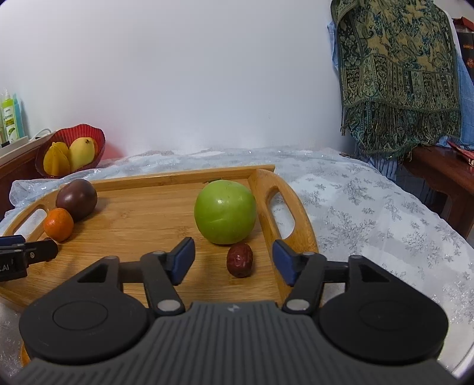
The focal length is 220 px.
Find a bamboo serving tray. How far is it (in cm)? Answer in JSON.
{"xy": [140, 215], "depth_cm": 25.8}
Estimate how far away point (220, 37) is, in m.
0.51
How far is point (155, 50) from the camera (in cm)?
51.4
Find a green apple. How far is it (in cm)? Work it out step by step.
Pixel: (224, 206)
Endpoints: (225, 180), (225, 244)
Apparent size = 244 − 180 = 64 px
Physical size ≈ 5.8 cm
Depth = focal length × physical size / apparent size = 220 × 5.8 / 64 = 19.9 cm
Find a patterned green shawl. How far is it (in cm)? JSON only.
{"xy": [397, 54], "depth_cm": 43.7}
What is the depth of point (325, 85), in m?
0.59
